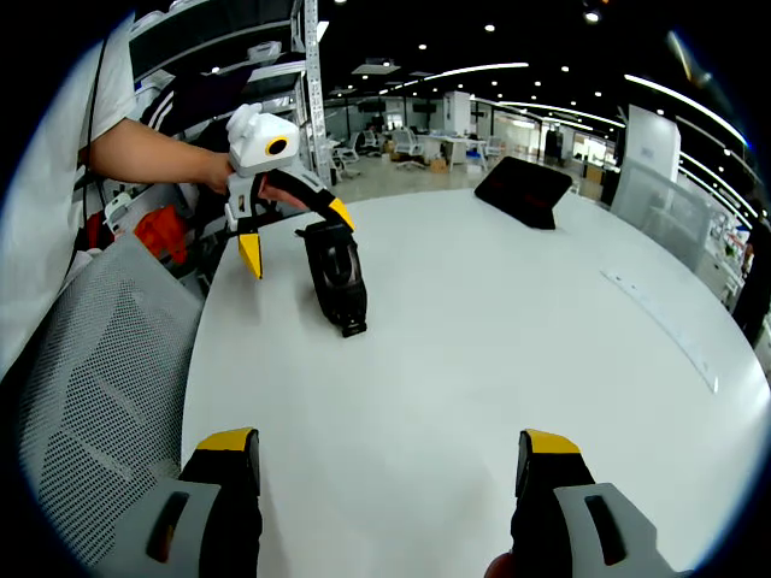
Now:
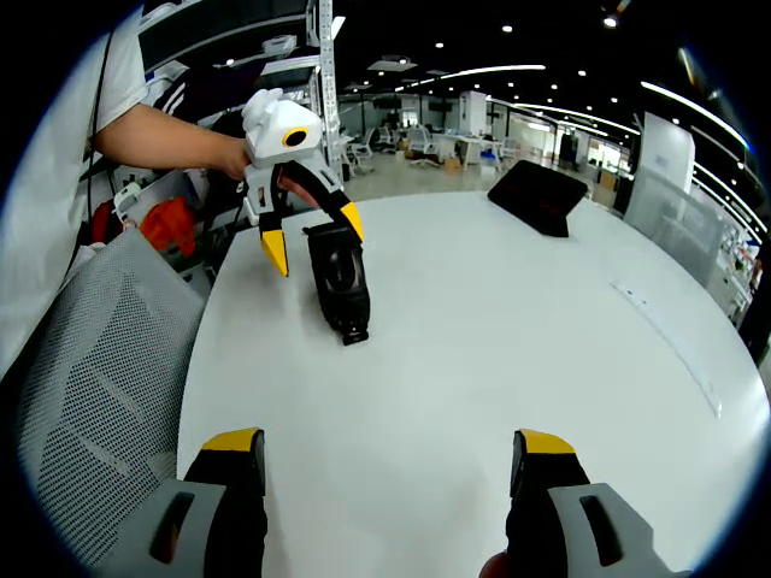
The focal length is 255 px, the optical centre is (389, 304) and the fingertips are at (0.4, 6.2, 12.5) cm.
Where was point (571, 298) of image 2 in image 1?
[563, 287]
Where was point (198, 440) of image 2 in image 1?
[195, 441]
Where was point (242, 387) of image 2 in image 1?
[243, 385]
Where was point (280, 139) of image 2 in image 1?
[263, 148]
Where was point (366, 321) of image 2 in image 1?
[364, 313]
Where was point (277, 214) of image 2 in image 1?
[256, 219]
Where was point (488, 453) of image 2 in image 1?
[490, 453]
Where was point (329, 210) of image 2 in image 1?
[319, 209]
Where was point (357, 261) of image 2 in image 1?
[353, 256]
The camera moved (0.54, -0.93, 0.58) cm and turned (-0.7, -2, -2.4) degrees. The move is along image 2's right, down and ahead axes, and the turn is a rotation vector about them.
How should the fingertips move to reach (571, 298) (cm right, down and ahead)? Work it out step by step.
Same point in image 1: (563, 287)
Lens distortion: too large to triangulate
Depth by eye ≈ 25.9 cm
Right of the camera ≈ 22.6 cm
Down from the camera ≈ -0.9 cm
Offset = (right, down, depth) − fingertips = (22.6, -0.9, 25.9) − (0.4, 6.2, 12.5) = (22.2, -7.1, 13.4) cm
Between the fingers? no
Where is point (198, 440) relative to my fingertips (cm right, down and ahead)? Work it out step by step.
Same point in image 1: (195, 441)
Lens distortion: too large to triangulate
Depth by eye ≈ 14.4 cm
Right of the camera ≈ -15.9 cm
Down from the camera ≈ 11.2 cm
Offset = (right, down, depth) − fingertips = (-15.9, 11.2, 14.4) − (0.4, 6.2, 12.5) = (-16.3, 5.0, 1.9) cm
Between the fingers? no
